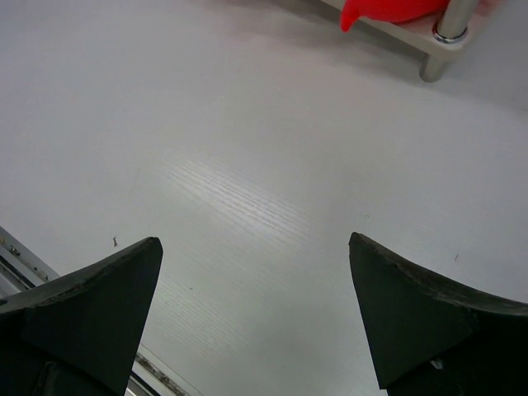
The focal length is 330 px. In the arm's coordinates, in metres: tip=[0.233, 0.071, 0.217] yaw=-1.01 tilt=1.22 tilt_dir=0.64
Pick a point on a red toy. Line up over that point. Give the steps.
Red toy: at (397, 11)
Where the gripper would land: (301, 282)
Error right in the image ≈ 0.110 m
Error up in the image ≈ 0.231 m
Image right, in the arm's axes = (cos(yaw), sin(yaw)) = (cos(-1.01), sin(-1.01)) = (0.532, -0.847)
Image up, in the arm's axes = (-sin(yaw), cos(yaw)) = (0.847, 0.532)
Move = error right · image right + error up · image up = 0.110 · (0.532, -0.847) + 0.231 · (0.847, 0.532) = (0.254, 0.030) m
New position = tip + move = (0.233, 0.071) + (0.254, 0.030) = (0.487, 0.101) m
Length of the move = √(0.254² + 0.030²) = 0.256 m
Lined up before moving (within 0.02 m)? 0.256 ≥ 0.02, so no
